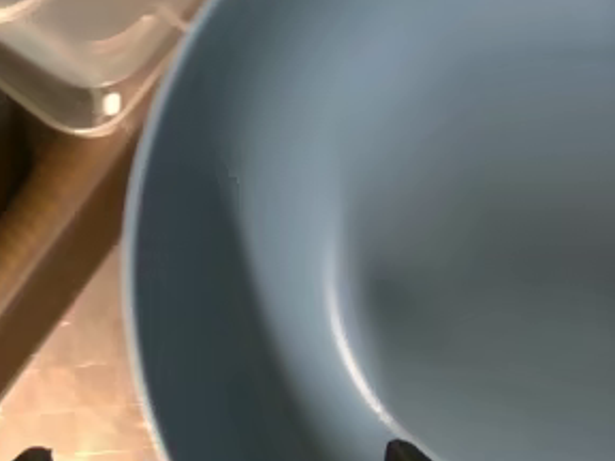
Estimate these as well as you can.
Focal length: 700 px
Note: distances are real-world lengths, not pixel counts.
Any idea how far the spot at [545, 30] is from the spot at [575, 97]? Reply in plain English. Just about 0.019 meters.
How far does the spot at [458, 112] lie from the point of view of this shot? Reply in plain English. Close to 0.195 meters.
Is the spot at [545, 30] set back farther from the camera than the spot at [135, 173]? Yes.
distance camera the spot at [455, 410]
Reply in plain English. It's 0.188 meters away.
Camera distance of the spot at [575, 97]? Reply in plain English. It's 0.195 meters away.
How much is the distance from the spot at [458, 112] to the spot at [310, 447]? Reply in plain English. Looks like 0.097 meters.
